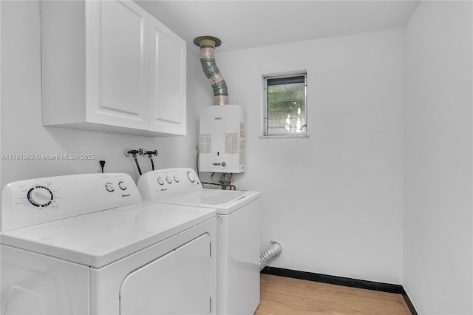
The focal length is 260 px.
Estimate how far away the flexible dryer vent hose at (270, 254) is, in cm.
248.4
